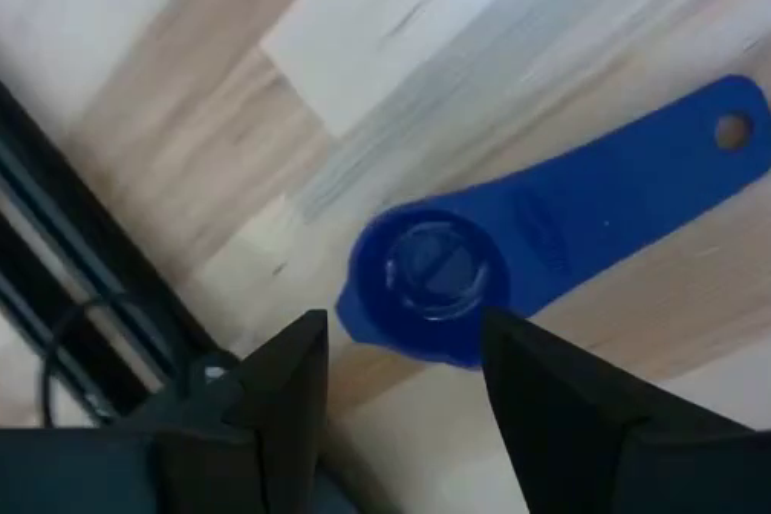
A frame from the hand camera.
With x set to the small blue measuring cup at (432, 276)'s center column, would img[:, x:] contain the black frame rail at (26, 173)'s center?
A: yes B: no
B: no
Suppose a pointer is wrongly resting on the black frame rail at (26, 173) instead of the small blue measuring cup at (432, 276). To fix it, should it slide left or right in the picture?
A: right B: left
A: right
